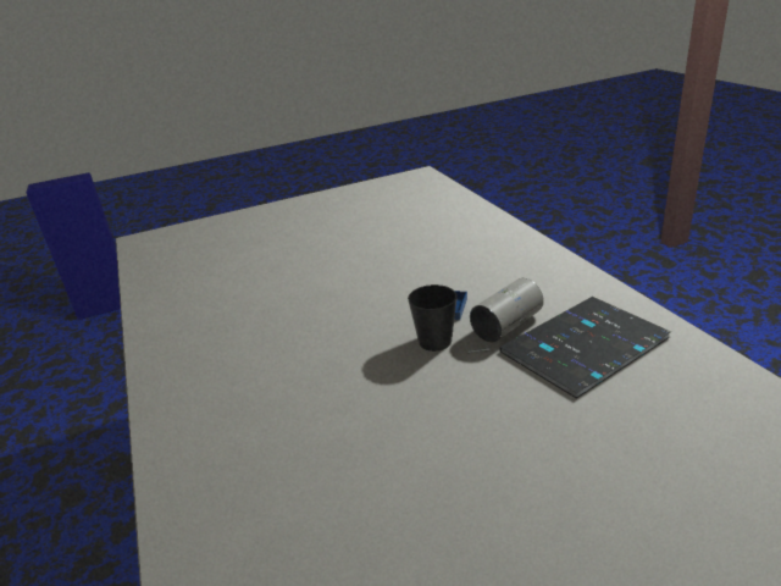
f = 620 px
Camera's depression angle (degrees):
30
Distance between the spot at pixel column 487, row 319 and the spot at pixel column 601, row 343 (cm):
17.9
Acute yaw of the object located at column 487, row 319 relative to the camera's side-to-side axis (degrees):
43
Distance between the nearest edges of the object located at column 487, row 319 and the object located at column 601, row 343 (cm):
1.2
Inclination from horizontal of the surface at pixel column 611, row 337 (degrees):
0
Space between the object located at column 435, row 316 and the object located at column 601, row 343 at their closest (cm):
7.9
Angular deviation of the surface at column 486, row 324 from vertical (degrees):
0
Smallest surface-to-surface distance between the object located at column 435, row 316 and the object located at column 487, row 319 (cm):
2.7
